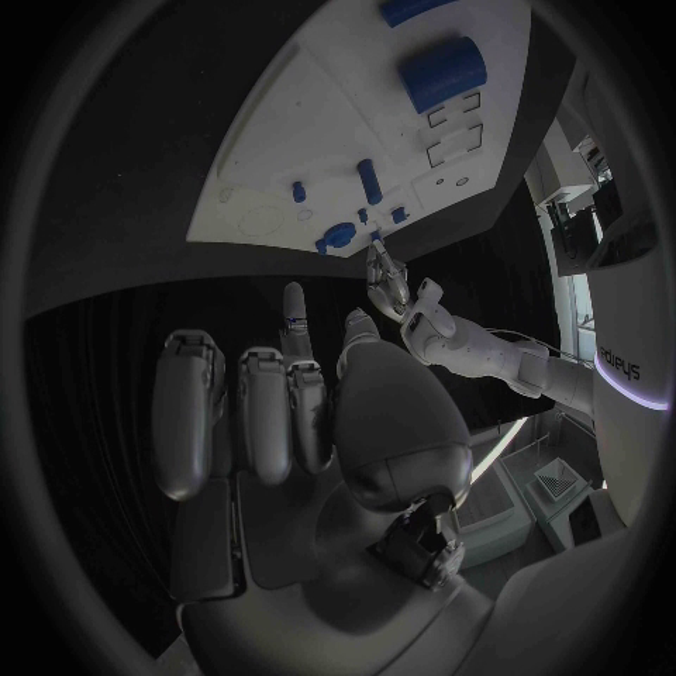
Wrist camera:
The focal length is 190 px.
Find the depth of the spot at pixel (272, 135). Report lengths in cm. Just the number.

10.7

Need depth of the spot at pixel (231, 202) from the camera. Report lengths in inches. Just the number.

6.7

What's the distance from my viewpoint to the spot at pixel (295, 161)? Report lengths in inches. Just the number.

5.5

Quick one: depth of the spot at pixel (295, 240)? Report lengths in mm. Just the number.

312

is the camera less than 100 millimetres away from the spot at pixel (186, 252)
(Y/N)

N

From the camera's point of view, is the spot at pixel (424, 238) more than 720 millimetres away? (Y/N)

N

